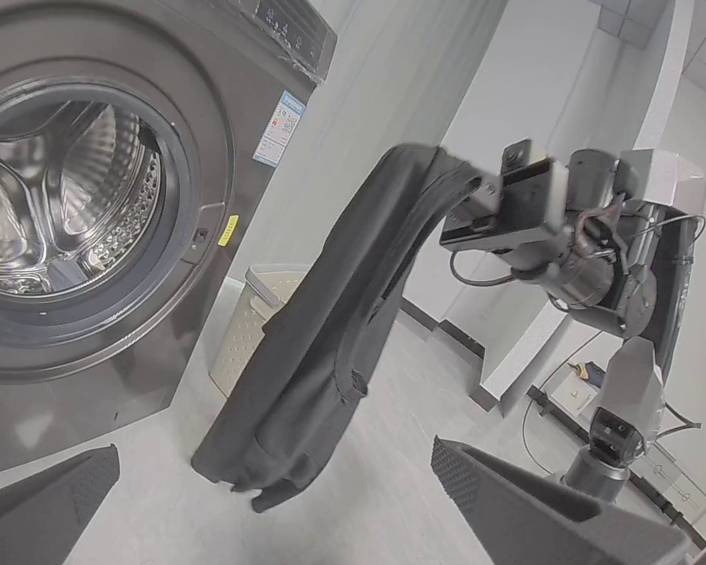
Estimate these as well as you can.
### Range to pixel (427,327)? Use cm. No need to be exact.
About 269 centimeters

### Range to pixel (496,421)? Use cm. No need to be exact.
About 183 centimeters

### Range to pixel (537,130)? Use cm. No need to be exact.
About 237 centimeters

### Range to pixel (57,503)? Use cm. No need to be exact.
About 5 centimeters

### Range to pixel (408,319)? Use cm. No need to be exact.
About 261 centimeters

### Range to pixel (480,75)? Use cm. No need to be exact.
About 244 centimeters

